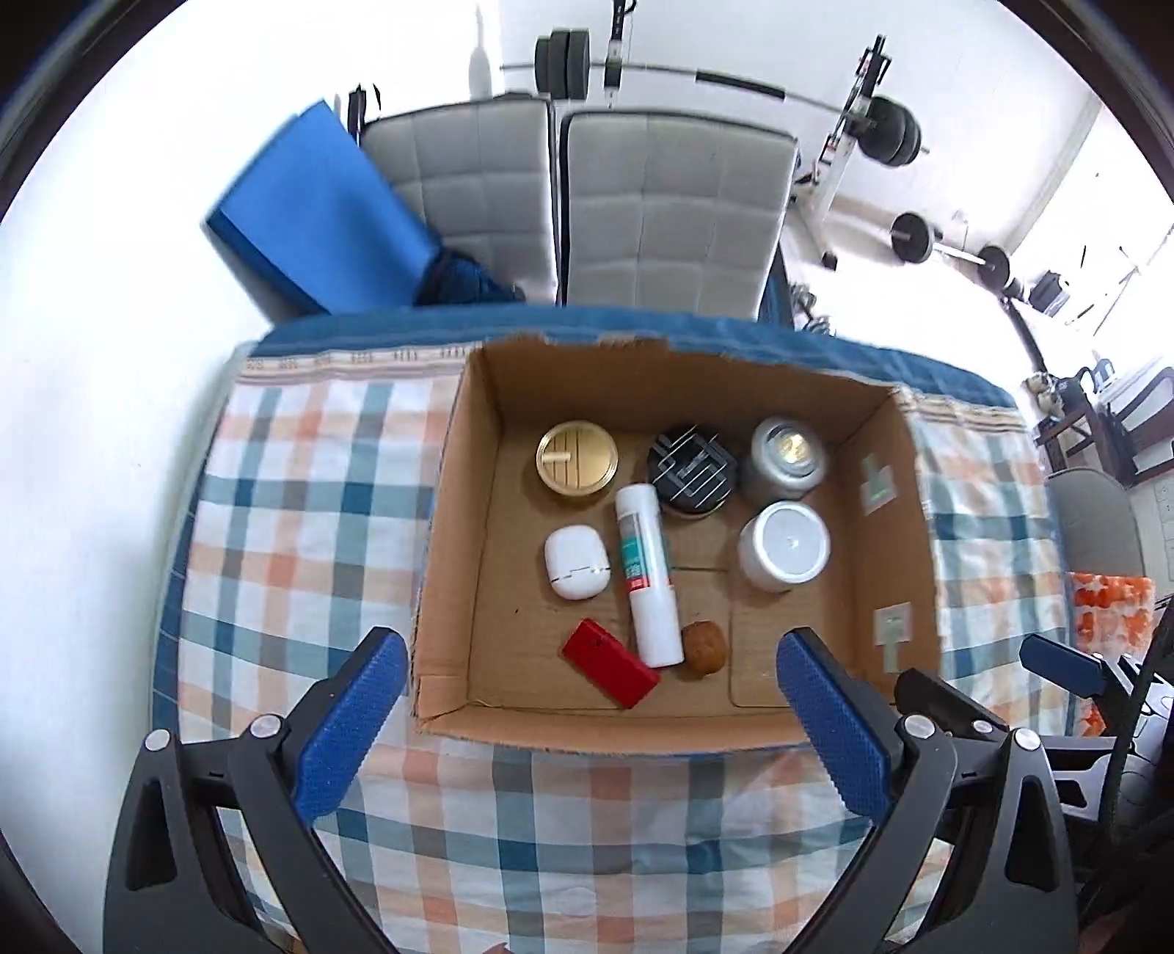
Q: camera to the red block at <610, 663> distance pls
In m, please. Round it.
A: I'd estimate 0.30 meters.
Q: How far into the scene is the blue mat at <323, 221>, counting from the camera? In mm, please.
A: 504 millimeters, roughly.
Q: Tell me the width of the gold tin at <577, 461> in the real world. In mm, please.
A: I'd say 63 millimeters.
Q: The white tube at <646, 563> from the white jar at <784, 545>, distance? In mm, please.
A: Roughly 106 millimeters in a straight line.
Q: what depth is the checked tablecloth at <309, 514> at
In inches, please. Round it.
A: Approximately 14 inches.
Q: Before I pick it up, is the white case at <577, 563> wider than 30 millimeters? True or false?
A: True
